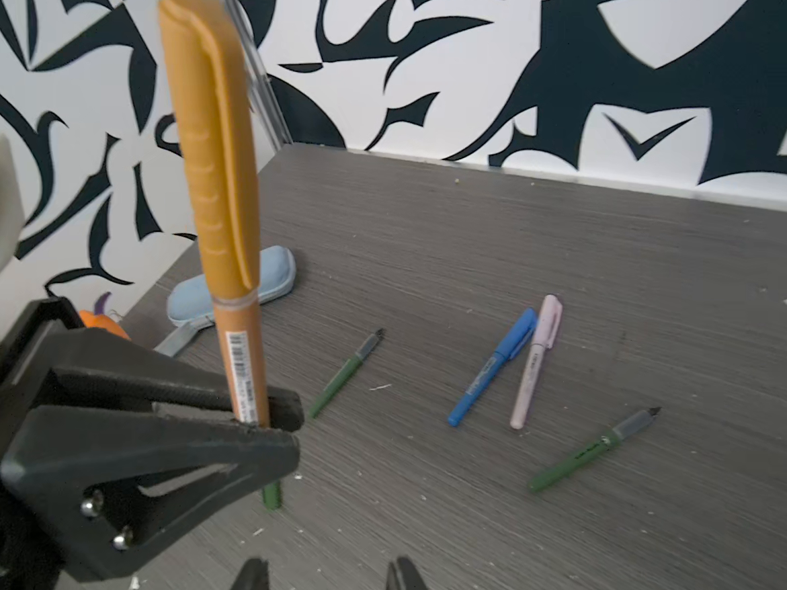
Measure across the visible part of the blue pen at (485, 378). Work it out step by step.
Actual size ≈ 13.5 cm
Endpoints: (451, 424), (535, 313)
Apparent size = √((535 - 451)² + (424 - 313)²) = 139 px
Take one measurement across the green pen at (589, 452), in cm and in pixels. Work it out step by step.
Actual size ≈ 12.3 cm
Endpoints: (530, 490), (659, 408)
Apparent size = √((659 - 530)² + (490 - 408)²) = 153 px
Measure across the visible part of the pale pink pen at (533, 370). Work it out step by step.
Actual size ≈ 13.4 cm
Endpoints: (517, 429), (555, 297)
Apparent size = √((555 - 517)² + (429 - 297)²) = 137 px
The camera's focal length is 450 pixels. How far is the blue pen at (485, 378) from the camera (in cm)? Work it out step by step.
Depth = focal length × actual size / apparent size = 450 × 13.5 / 139 = 43.7 cm
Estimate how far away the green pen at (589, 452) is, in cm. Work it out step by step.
Depth = focal length × actual size / apparent size = 450 × 12.3 / 153 = 36.2 cm
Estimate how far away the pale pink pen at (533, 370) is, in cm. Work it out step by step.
Depth = focal length × actual size / apparent size = 450 × 13.4 / 137 = 44.0 cm
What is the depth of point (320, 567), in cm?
38.4
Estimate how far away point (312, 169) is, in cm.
76.3
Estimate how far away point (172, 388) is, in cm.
14.4
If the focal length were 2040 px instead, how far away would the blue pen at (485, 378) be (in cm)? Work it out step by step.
Depth = focal length × actual size / apparent size = 2040 × 13.5 / 139 = 198.1 cm
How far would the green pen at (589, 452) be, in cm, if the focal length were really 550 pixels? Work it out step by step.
Depth = focal length × actual size / apparent size = 550 × 12.3 / 153 = 44.2 cm
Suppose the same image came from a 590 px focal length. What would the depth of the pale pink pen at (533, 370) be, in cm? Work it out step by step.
Depth = focal length × actual size / apparent size = 590 × 13.4 / 137 = 57.7 cm
